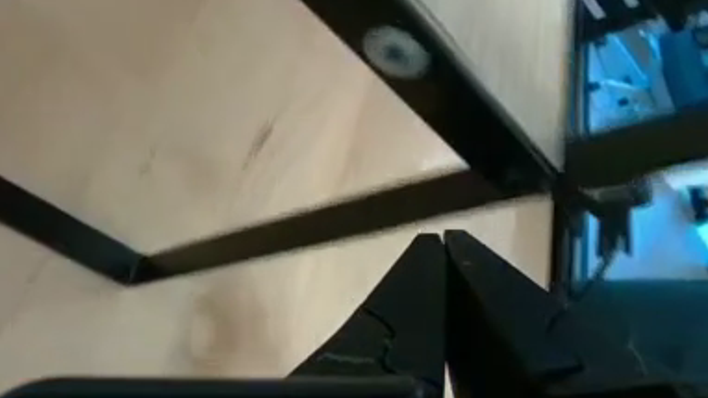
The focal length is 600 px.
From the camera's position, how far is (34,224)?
17.6 cm

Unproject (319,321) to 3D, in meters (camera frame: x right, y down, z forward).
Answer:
(-0.014, 0.049, 0.248)

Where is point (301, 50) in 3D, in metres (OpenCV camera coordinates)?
(-0.024, -0.067, 0.269)

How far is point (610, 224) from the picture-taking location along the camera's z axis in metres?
0.402

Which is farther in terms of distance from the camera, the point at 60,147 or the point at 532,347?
the point at 60,147

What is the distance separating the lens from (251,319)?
0.224 meters

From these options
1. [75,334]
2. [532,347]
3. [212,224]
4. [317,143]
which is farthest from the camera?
[317,143]

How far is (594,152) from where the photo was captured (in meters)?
0.099

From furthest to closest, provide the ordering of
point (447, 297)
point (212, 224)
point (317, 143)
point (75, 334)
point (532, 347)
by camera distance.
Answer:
point (317, 143) → point (212, 224) → point (75, 334) → point (447, 297) → point (532, 347)

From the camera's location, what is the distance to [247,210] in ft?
0.761

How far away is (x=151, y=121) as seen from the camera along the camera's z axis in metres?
0.209

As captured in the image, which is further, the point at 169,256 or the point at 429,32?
the point at 169,256

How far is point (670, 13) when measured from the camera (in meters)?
0.766

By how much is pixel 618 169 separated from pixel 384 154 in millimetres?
203

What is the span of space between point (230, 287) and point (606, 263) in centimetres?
27.8

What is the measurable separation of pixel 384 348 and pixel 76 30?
176mm

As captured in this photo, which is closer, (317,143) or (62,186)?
(62,186)

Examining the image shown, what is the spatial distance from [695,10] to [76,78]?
2.659 ft

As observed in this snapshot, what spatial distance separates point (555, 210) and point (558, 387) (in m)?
0.384

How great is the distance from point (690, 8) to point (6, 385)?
85.4 centimetres

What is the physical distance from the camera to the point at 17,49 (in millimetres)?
181

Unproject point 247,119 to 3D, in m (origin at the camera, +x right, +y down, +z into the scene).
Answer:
(-0.043, -0.032, 0.240)

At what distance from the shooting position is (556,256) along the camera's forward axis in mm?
407
